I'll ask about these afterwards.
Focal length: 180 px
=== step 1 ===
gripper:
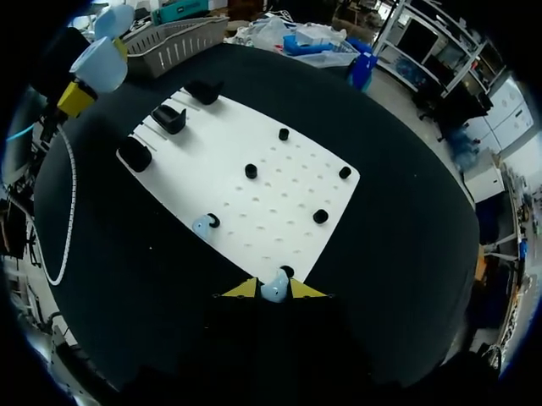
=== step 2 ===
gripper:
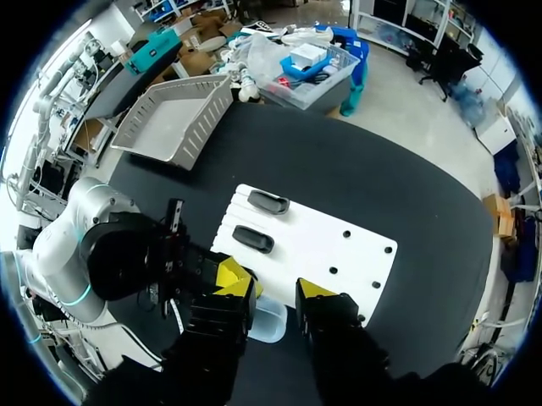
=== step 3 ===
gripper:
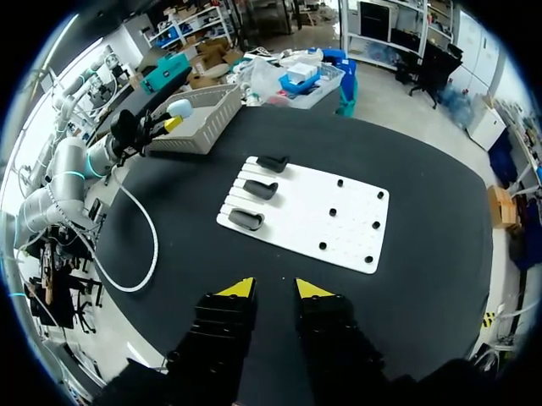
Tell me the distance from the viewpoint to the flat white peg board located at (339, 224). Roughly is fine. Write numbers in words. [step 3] Twenty-nine centimetres
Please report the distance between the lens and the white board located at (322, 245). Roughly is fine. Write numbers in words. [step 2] Twenty-seven centimetres
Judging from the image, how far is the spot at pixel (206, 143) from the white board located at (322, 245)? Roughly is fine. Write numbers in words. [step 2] Thirty-two centimetres
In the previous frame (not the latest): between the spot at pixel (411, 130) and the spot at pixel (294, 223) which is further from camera The spot at pixel (411, 130)
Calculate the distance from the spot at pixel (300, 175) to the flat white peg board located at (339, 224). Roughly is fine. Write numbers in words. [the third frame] Twelve centimetres
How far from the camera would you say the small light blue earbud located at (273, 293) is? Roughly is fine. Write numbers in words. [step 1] Twelve centimetres
